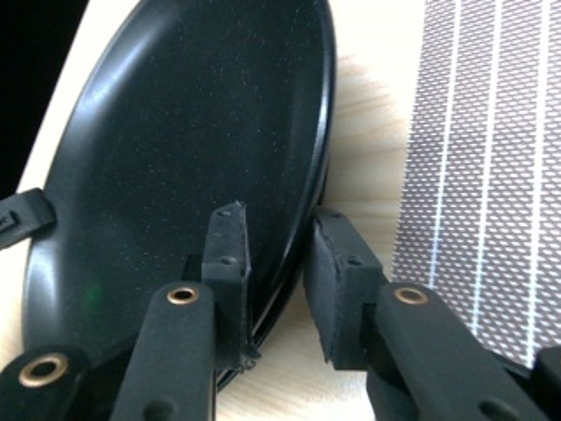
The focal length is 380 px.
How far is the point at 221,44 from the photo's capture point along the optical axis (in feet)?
0.594

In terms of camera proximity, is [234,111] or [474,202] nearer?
[474,202]

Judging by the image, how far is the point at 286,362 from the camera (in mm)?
147

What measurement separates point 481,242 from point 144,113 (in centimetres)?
18.1

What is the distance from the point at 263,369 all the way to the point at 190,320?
0.101 metres

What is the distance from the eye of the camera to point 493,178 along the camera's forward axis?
0.412ft

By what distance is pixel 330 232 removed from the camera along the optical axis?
87 mm

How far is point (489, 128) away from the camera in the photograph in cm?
13.1

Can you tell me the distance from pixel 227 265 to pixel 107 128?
196mm

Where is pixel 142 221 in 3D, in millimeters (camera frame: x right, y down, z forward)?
(-73, 6, 195)

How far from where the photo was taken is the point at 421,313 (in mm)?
68

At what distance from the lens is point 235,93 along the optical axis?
0.558 ft

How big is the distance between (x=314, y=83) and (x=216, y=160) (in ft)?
0.260

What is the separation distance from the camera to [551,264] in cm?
11.0

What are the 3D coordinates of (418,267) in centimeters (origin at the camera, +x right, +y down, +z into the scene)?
(4.5, 1.9, 13.0)

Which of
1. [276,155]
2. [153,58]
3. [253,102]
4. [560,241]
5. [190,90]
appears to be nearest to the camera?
[560,241]

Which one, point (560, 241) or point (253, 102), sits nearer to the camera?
point (560, 241)

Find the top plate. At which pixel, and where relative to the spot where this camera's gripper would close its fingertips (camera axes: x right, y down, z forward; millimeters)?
[197, 149], offset (-38, -36, 70)
